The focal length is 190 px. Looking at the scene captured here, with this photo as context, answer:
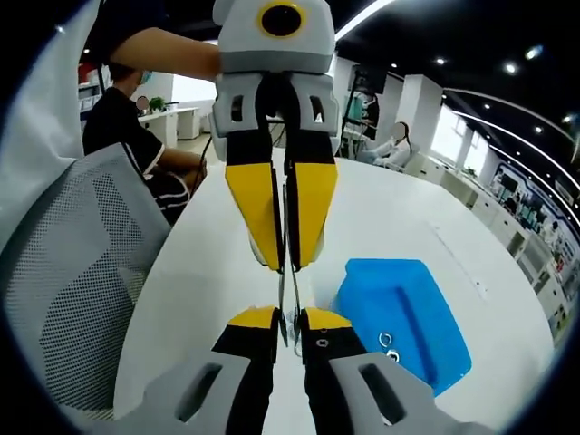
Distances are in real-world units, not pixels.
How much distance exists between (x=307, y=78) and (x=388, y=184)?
62.7 centimetres

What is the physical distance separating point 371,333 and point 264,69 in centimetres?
22.0

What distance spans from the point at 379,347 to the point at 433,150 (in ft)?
16.60

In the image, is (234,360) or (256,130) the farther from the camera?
(256,130)

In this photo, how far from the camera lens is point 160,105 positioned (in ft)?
7.98

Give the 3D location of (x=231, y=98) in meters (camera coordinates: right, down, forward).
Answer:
(-0.037, -0.076, 0.096)

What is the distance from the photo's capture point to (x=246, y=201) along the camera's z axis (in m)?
0.08

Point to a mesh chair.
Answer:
(82, 271)

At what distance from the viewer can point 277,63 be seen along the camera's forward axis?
0.323ft

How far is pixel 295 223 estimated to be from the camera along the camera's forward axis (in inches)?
3.32

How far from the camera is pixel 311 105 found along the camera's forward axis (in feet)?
0.33

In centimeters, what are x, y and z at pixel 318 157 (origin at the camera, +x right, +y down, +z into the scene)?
(1.3, -3.2, 9.0)

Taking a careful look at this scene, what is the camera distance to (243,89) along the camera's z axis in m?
0.10

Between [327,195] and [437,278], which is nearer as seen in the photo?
[327,195]

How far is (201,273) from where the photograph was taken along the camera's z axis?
21.1 cm

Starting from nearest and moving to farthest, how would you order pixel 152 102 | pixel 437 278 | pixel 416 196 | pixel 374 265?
pixel 374 265
pixel 437 278
pixel 416 196
pixel 152 102

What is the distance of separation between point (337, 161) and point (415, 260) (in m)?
0.61

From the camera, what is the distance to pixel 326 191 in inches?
3.38
